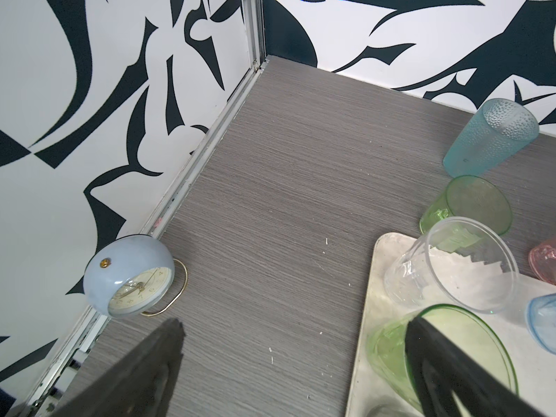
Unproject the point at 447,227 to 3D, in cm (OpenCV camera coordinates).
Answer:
(16.9, 1.7, 22.4)

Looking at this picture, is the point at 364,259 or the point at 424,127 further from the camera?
the point at 424,127

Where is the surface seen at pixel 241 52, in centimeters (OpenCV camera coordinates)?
(-7.8, -31.9, 50.1)

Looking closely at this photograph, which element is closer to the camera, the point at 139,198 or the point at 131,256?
the point at 131,256

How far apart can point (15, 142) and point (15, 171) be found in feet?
0.090

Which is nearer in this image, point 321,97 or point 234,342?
point 234,342

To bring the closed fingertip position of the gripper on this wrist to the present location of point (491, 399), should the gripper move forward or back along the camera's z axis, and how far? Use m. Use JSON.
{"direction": "back", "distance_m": 0.040}

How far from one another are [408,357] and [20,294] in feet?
1.304

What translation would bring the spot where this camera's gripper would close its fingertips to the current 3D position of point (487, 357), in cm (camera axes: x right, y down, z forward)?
(16.5, 6.6, 8.7)

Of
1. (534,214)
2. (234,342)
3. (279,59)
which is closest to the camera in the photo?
(234,342)

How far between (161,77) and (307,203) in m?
0.287

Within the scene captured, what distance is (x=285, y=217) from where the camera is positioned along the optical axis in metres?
0.380

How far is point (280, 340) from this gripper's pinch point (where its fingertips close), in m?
0.242

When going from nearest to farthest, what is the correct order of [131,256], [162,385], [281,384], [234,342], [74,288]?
[162,385] < [131,256] < [281,384] < [234,342] < [74,288]

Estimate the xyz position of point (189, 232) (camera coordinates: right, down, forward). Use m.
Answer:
(-0.136, 0.035, 0.373)

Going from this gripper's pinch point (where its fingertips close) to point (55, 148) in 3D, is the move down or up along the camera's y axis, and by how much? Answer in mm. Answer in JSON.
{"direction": "up", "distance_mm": 109}

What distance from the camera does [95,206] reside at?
13.03 inches

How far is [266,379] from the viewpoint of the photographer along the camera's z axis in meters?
0.294

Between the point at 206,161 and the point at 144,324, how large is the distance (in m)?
0.251

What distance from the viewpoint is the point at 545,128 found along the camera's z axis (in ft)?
1.498

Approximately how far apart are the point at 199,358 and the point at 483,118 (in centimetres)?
49.4

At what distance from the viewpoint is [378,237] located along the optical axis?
1.189ft

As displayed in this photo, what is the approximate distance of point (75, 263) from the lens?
13.15 inches

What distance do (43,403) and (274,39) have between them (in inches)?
26.68

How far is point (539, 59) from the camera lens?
0.372 metres

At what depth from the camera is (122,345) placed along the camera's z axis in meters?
0.315

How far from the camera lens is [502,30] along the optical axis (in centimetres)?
36.1
